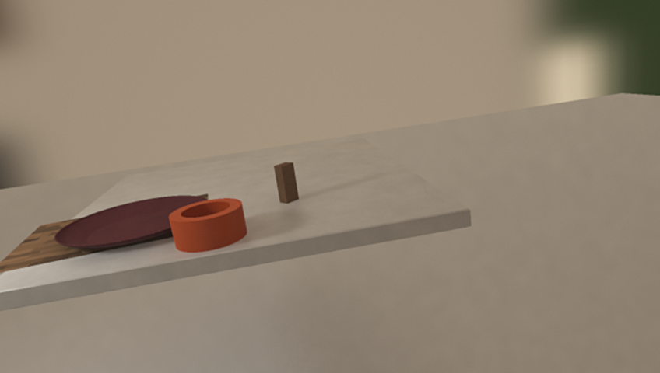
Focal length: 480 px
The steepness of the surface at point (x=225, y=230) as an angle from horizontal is 90°.
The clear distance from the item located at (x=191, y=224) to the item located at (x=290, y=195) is 12.1 cm.
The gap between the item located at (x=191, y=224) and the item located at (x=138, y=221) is 0.5 cm.
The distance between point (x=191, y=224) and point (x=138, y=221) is 25.7 cm.
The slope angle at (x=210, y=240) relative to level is 90°.
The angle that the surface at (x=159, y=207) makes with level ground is 18°.
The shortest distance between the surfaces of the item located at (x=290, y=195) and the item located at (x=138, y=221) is 12.8 cm.
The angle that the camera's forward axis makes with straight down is 75°.
